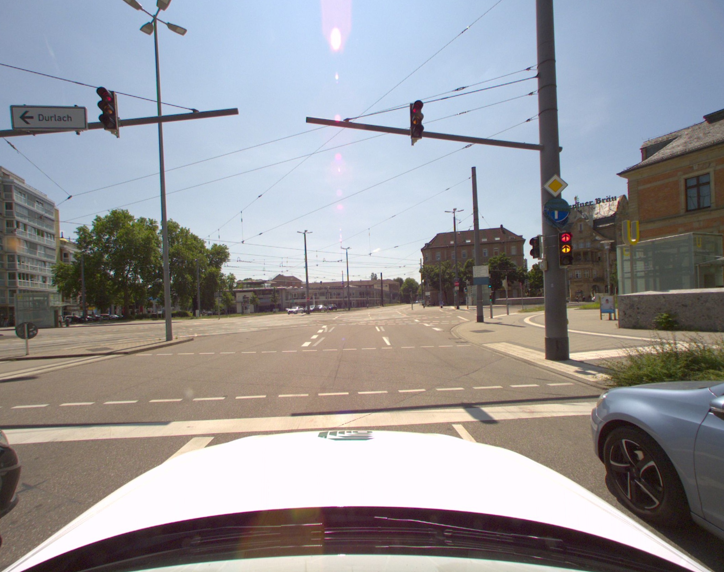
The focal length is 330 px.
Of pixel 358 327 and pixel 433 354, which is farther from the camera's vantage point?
pixel 358 327

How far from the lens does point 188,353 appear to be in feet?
36.1

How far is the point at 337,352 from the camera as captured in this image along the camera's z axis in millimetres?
10900

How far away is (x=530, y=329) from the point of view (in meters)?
15.7

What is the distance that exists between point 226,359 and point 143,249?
5625 cm

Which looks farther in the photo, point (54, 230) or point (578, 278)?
point (578, 278)

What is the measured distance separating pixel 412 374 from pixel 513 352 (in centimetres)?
447

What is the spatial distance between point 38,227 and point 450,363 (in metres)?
76.5

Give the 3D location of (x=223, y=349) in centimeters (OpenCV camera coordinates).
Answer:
(-514, 235, 1193)

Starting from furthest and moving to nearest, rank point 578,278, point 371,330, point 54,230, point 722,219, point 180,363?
point 578,278 → point 54,230 → point 722,219 → point 371,330 → point 180,363

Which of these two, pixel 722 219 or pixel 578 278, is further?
pixel 578 278

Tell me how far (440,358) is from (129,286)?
63.9 metres

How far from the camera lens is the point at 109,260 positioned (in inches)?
2436

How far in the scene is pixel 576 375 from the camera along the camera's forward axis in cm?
695

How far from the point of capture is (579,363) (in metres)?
8.00

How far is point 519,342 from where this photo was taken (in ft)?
39.9

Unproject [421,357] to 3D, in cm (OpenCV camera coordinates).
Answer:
(166, 203, 947)

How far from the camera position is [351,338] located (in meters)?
15.4

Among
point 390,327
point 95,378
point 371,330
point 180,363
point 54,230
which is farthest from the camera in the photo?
point 54,230

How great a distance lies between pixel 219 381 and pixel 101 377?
9.76ft

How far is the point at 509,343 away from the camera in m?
12.1

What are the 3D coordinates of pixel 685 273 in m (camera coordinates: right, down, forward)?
(16.76, -0.60, 18.58)

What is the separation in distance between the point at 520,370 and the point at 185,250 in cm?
6864
